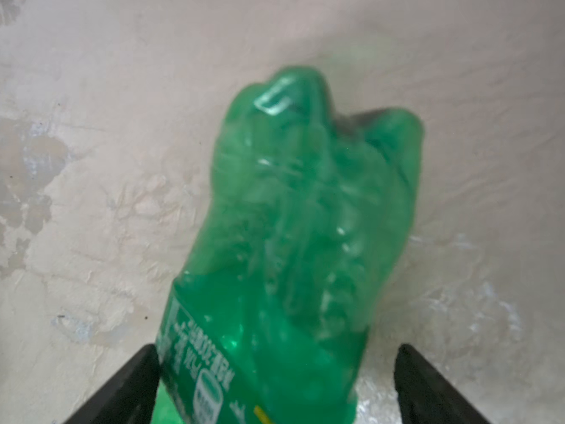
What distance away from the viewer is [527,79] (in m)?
0.107

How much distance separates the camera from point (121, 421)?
74mm

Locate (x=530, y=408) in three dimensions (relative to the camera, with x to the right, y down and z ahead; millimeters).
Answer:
(89, 66, 106)

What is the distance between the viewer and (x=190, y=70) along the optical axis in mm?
129

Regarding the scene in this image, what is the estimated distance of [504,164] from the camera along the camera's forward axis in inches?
4.24

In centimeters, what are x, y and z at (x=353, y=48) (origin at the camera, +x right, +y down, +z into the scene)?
(2.9, -6.3, 11.7)

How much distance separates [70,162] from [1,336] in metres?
0.091

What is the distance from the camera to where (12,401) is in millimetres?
143

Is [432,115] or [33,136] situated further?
[33,136]

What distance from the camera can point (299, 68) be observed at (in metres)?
0.120

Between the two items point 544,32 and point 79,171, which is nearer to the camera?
point 544,32

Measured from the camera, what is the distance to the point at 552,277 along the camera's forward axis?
0.344 ft

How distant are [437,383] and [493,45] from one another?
0.113 m

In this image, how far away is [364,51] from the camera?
0.116 meters

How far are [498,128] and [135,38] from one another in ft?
0.524

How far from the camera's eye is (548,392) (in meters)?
0.105

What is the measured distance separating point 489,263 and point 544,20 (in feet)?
0.283

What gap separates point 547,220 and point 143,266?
0.535 feet

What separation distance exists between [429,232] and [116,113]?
5.78 inches

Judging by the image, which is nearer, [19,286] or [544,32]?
[544,32]

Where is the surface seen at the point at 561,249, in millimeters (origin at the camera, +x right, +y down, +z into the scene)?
(100, 12, 104)
